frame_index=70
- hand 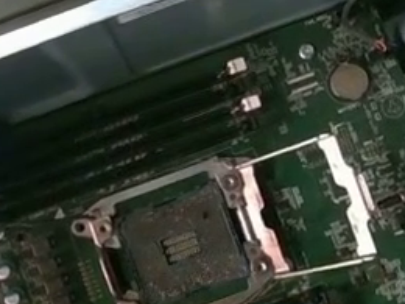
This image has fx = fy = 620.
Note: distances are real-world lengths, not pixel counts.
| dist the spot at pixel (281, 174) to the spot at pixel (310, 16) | 87 mm |
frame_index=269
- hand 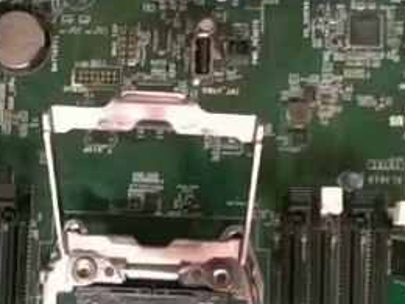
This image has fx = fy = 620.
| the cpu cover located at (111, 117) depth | 215 mm |
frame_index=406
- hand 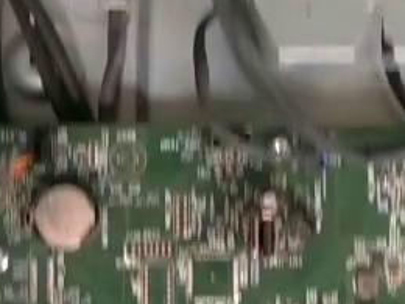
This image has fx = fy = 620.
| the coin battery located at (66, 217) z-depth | 201 mm |
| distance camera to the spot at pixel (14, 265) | 206 mm |
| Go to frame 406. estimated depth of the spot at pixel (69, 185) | 203 mm |
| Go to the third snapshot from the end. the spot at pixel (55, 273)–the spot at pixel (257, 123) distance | 131 mm |
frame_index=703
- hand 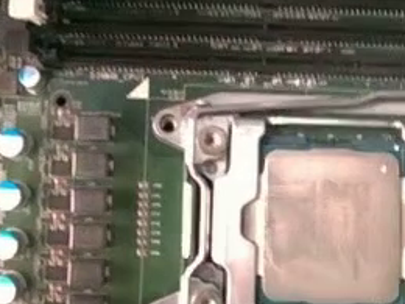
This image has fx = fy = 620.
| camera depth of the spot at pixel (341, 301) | 175 mm |
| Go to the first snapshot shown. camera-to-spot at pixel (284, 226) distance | 329 mm |
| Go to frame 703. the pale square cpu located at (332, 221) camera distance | 175 mm |
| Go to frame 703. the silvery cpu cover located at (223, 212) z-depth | 176 mm |
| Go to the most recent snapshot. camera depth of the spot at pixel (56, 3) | 174 mm |
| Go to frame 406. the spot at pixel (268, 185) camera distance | 207 mm |
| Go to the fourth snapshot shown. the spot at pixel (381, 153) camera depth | 177 mm |
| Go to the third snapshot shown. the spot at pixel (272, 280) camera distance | 207 mm |
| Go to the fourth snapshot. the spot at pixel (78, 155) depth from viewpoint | 176 mm |
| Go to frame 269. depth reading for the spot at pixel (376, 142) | 218 mm |
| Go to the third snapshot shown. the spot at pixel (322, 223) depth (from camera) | 208 mm |
